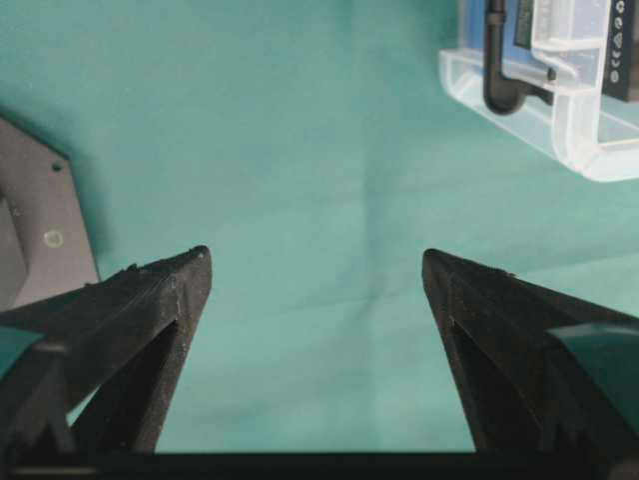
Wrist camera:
Estimate depth: the spot at column 49, row 244. Use cm.
The depth is 40.0 cm.
Depth reading at the spot at column 81, row 260 (cm)?
Around 40.6 cm.
For the log: distance between the spot at column 49, row 244 and the spot at column 81, row 260 (cm)?
Estimated: 2.2 cm.
Roughly how far is the spot at column 394, row 219 from the spot at column 453, row 402 in the actual scene (cm)?
That's roughly 18.0 cm.
Can you tell how far the spot at column 394, row 219 is from the camera (cm)?
45.0 cm.
How long would a straight line from the spot at column 233, row 377 to the spot at column 316, row 353 be (cm)?
6.5 cm
Along the viewing direction, how far away is the spot at column 478, row 336 (cm)?
About 12.2 cm.
